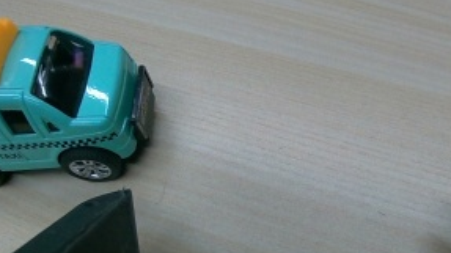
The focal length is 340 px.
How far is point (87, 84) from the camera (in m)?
0.093
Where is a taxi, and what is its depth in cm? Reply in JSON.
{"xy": [38, 106], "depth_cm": 8.4}
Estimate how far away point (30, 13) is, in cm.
14.8
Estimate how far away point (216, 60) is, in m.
0.134
